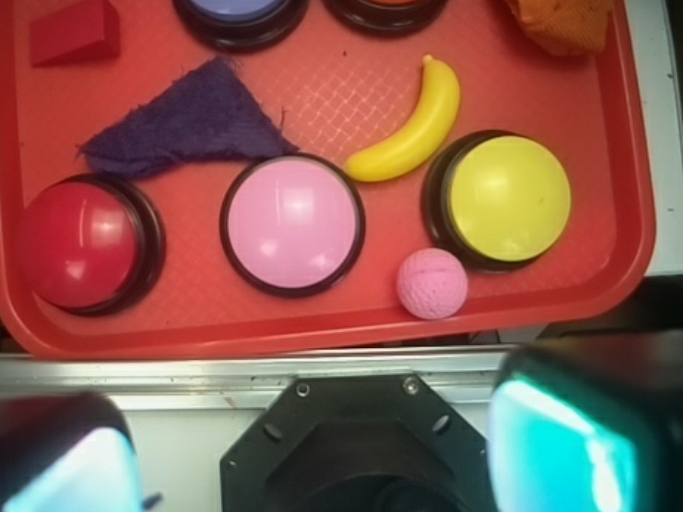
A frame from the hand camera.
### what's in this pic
A wrist or gripper camera view of a red tray holding several round coloured buttons, a toy banana, a pink ball, a red block and pieces of cloth.

### Compute the depth of the cloth located at (183, 123) in camera coordinates. Roughly is fine.
28 cm

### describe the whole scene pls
A red tray with a textured base sits on a light surface, carrying dome buttons in red, pink, yellow, blue and orange-red with black bases. Among them are a yellow toy banana, a textured pink ball, a red block, a dark purple cloth and an orange cloth. Black gripper hardware fills the bottom of the frame, with bright cyan and pale blue patches on the two blurry fingers.

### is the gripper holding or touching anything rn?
Nothing that I can see.

